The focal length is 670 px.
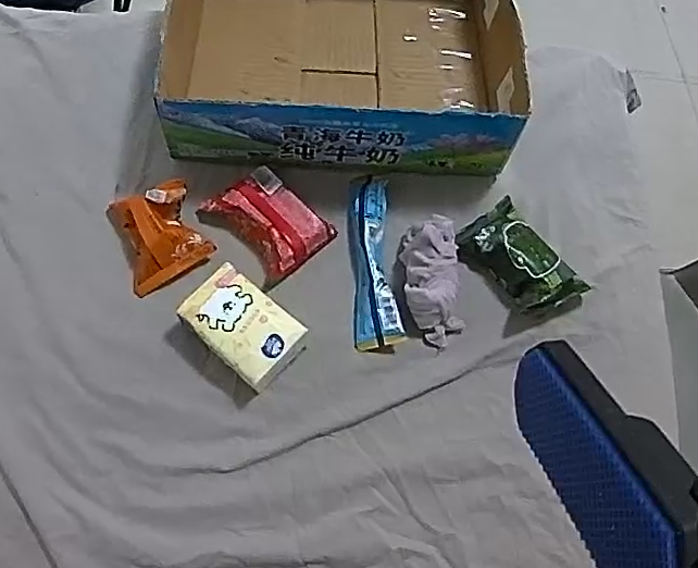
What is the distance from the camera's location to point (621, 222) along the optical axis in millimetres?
618

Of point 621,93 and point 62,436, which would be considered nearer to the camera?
point 62,436

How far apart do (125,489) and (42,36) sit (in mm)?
491

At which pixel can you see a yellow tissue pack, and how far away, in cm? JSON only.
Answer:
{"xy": [242, 326], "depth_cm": 53.2}

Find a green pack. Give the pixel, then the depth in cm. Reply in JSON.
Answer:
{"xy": [520, 259], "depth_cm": 57.2}

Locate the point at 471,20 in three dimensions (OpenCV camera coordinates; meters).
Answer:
(0.141, -0.280, 0.672)

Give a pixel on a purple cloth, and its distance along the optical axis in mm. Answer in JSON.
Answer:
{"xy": [431, 275], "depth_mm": 583}

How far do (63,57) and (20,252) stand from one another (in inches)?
9.17

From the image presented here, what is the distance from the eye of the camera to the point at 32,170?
580 mm

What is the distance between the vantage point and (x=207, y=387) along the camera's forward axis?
531 millimetres

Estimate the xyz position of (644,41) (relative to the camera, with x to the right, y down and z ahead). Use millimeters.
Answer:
(897, -653, 1716)

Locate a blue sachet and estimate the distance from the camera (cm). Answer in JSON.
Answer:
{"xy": [373, 270], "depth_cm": 57.5}

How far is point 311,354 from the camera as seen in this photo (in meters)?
0.553

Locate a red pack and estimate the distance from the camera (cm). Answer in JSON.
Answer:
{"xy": [268, 226], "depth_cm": 57.1}

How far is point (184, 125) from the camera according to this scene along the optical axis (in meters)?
0.545

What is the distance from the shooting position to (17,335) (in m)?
0.522

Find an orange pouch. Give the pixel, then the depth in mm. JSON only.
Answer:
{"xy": [159, 248], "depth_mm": 557}

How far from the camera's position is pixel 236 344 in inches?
20.74

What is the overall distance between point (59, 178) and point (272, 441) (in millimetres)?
317

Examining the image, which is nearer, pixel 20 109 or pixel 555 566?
pixel 555 566

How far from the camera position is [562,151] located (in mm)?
644

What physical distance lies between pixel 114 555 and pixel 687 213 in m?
1.507
